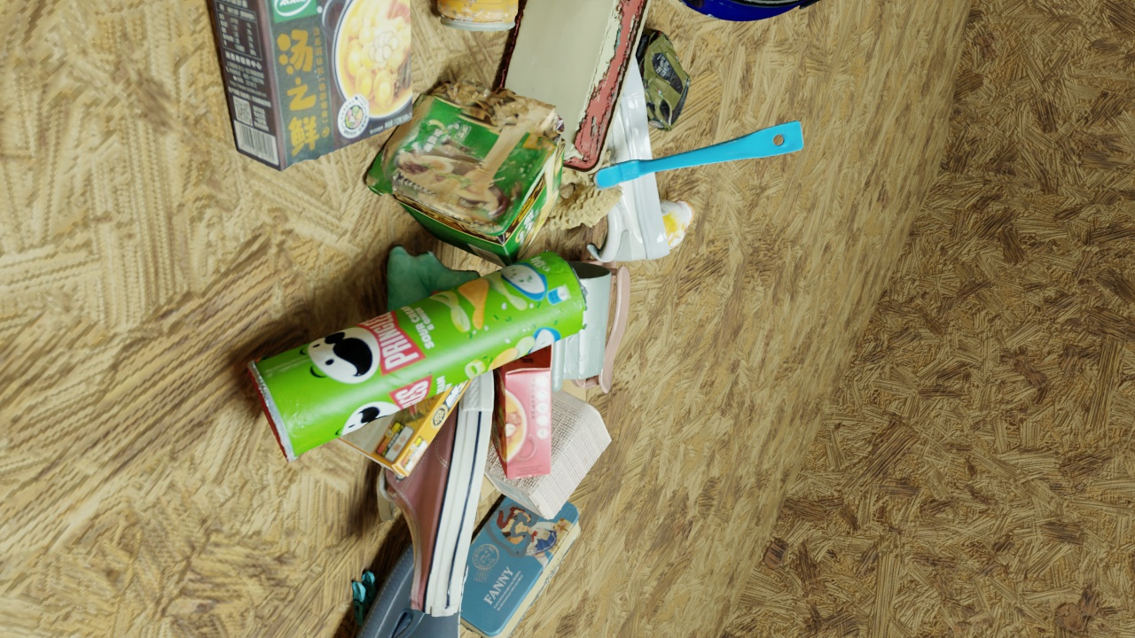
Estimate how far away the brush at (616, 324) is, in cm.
88.0
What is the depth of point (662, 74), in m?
0.868
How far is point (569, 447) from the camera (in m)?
0.811
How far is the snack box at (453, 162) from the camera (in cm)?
62.5
